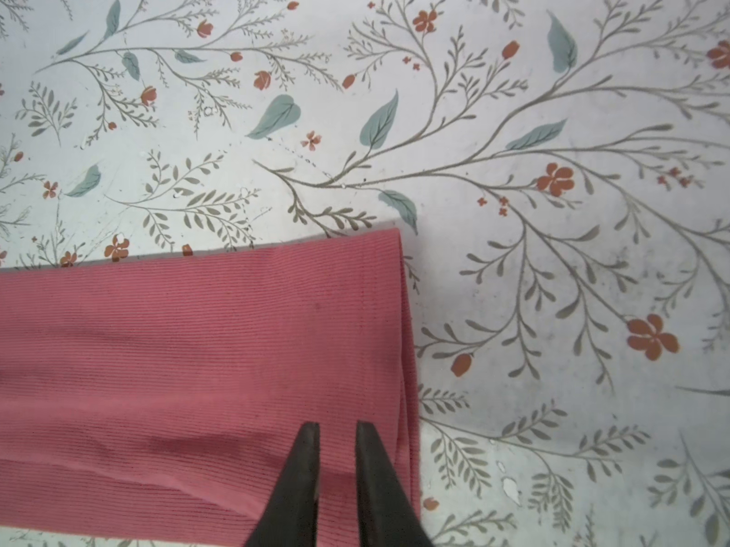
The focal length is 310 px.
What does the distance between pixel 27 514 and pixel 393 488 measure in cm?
22.7

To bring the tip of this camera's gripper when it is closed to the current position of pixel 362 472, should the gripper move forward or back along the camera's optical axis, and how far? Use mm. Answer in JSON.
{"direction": "back", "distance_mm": 19}

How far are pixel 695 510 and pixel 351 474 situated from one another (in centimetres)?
13.9

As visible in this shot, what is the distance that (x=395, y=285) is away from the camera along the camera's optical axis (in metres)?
0.146

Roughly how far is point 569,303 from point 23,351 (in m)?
0.296

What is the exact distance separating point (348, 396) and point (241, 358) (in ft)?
0.190

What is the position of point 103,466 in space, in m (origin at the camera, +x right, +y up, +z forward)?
(-0.137, -0.094, 0.149)

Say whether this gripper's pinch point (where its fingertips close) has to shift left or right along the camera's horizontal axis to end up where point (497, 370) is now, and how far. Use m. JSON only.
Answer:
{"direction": "right", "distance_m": 0.070}

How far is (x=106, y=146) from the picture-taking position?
0.181m

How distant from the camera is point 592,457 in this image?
5.60 inches

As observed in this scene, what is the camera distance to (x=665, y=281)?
14.7 centimetres

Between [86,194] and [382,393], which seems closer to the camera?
[382,393]

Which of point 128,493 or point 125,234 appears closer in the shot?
point 128,493

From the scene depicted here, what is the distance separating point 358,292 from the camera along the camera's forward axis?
14.9 cm

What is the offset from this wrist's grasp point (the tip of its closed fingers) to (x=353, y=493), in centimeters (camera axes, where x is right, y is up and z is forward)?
(0.4, -4.3, 4.2)

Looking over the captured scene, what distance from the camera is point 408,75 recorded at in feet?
0.547

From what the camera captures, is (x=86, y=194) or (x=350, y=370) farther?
(x=86, y=194)

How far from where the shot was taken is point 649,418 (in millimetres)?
142

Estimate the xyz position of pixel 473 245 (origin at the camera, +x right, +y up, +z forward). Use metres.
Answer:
(0.052, 0.013, 0.155)

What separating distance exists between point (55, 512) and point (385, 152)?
10.11 inches

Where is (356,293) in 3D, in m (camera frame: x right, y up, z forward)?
(-0.005, -0.009, 0.149)

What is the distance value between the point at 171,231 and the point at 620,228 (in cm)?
23.2

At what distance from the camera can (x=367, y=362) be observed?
0.145 meters

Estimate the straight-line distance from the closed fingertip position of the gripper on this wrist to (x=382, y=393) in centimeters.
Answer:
5.0

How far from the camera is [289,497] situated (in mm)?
65
